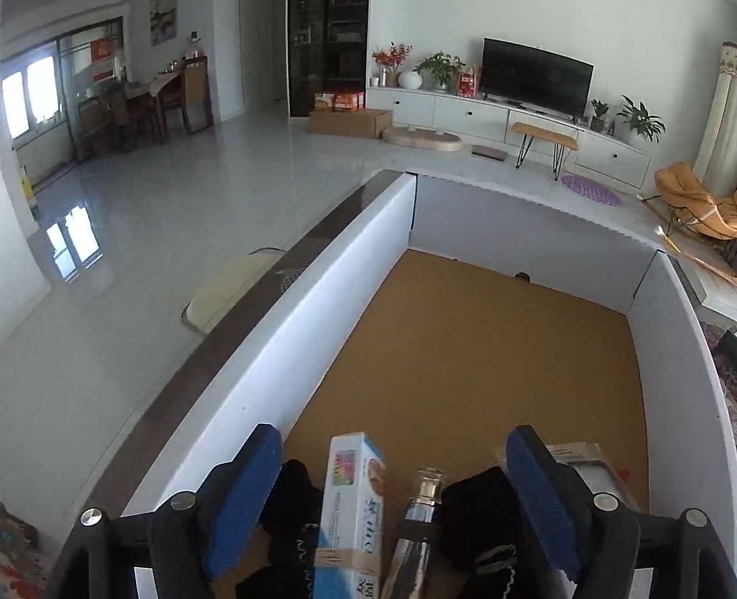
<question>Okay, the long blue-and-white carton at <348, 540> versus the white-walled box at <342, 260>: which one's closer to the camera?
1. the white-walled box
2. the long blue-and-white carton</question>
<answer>2</answer>
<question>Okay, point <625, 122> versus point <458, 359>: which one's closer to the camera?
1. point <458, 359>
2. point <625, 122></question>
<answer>1</answer>
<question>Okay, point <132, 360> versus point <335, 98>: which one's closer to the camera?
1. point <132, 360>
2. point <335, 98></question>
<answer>1</answer>
